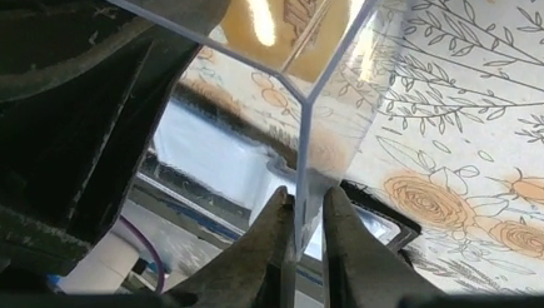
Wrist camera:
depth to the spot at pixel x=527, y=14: 12.1 centimetres.
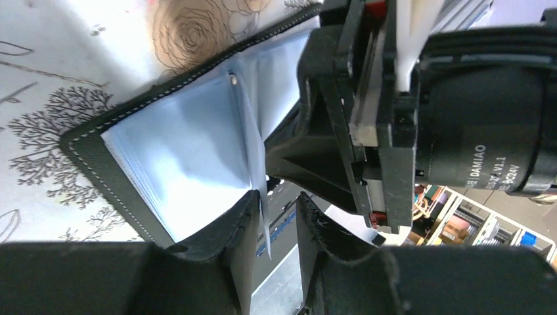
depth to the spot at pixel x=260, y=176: 19.1 centimetres.
